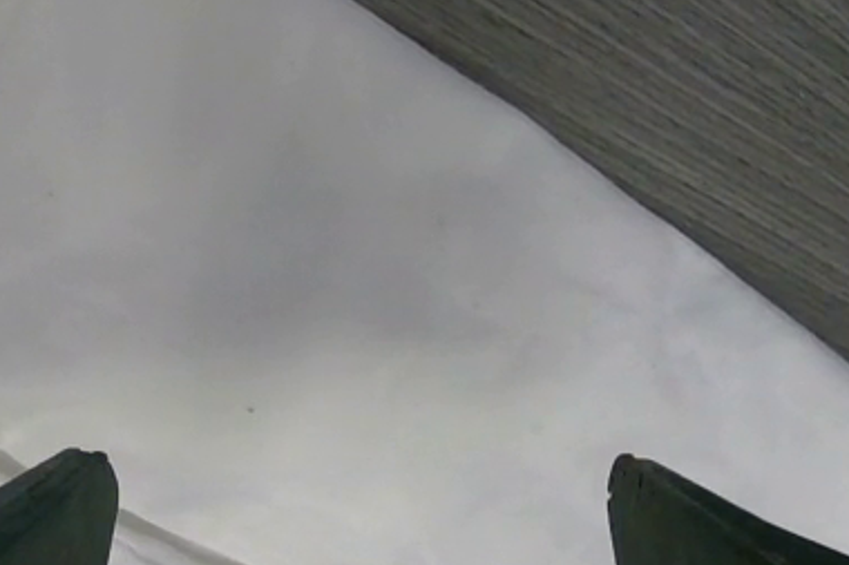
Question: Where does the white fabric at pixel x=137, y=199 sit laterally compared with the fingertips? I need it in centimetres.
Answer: left 4.9 cm

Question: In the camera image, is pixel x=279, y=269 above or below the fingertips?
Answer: above

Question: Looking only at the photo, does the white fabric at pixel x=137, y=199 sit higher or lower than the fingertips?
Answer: higher

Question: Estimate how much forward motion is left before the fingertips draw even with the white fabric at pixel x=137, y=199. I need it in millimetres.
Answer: 68 mm

